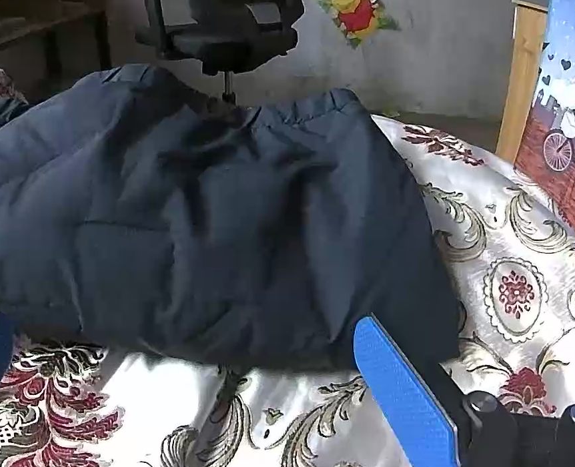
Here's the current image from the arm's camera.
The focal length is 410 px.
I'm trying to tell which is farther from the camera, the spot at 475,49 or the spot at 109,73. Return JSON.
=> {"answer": "spot at 475,49"}
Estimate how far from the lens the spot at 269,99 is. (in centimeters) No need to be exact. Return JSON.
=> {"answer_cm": 203}
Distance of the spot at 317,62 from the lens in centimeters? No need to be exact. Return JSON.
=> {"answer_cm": 193}
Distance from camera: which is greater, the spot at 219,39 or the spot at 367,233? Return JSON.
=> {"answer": "spot at 219,39"}
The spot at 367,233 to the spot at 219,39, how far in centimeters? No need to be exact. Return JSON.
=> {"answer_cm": 97}
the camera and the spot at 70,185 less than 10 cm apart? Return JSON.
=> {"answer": false}
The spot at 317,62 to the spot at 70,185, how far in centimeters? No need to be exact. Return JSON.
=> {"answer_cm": 188}
